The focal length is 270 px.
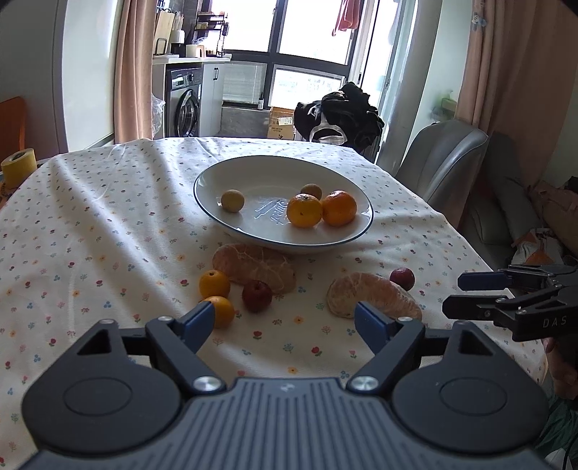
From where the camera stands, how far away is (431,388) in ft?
0.167

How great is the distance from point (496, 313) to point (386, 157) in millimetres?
1374

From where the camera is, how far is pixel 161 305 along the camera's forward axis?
0.630 ft

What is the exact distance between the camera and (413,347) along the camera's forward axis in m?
0.078

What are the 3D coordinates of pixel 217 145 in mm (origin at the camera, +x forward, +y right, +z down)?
(503, -137, -190)

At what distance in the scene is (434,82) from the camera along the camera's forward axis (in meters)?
1.045

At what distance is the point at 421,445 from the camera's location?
36 millimetres

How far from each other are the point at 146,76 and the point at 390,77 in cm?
138.9

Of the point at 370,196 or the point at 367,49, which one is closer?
the point at 370,196

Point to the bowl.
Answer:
(259, 220)

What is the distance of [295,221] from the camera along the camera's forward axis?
11.87 inches

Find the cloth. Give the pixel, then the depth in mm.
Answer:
(90,224), 246 mm

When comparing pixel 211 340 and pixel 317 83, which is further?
pixel 317 83

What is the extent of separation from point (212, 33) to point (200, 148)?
102.30 inches

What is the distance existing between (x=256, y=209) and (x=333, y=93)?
1.233 meters

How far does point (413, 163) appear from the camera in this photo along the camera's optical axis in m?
1.209

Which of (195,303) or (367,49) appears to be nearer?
(195,303)

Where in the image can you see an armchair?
[444, 159]

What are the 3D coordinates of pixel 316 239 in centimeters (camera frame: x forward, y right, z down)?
(29.7, 3.4, -0.2)

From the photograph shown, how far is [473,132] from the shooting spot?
2.851 ft
